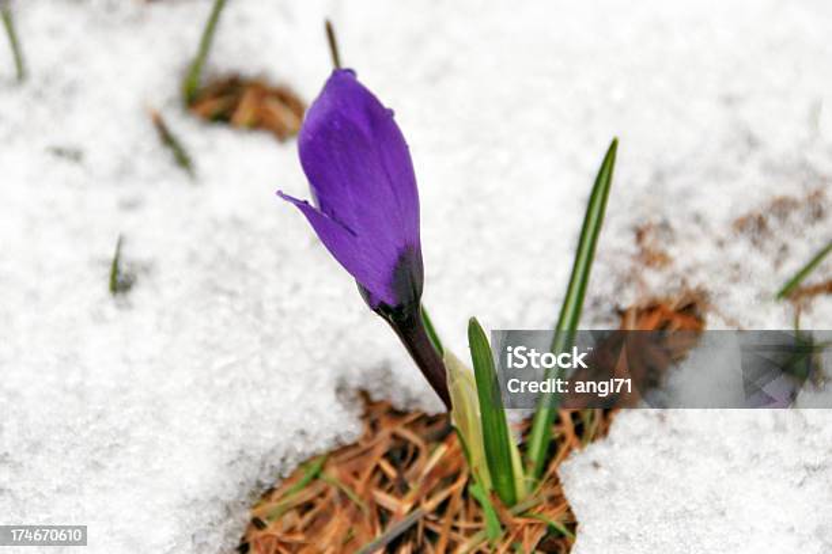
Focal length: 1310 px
If you stretched a string from the green leaf at 573,307 straight to the flower stem at 420,349, how long would it be? Reply in plain English.

The green leaf at 573,307 and the flower stem at 420,349 are 3.7 centimetres apart.

Judging by the image, how wide do you think the flower stem at 420,349 is? Reply in plain English.

The estimated width of the flower stem at 420,349 is 0.5 centimetres.

What does the purple crocus flower at 367,208 measure across? Reply in plain English.

A gripper closing on the purple crocus flower at 367,208 needs an opening of about 1.8 centimetres.

Give an estimate of the overall length of the purple crocus flower at 367,208. Reply in plain English.

The longest visible dimension of the purple crocus flower at 367,208 is 5.7 centimetres.

Of the purple crocus flower at 367,208 and the green leaf at 573,307, which lies nearer to the camera? Reply in plain English.

Of the two, the purple crocus flower at 367,208 and the green leaf at 573,307, the one nearest the camera is the purple crocus flower.

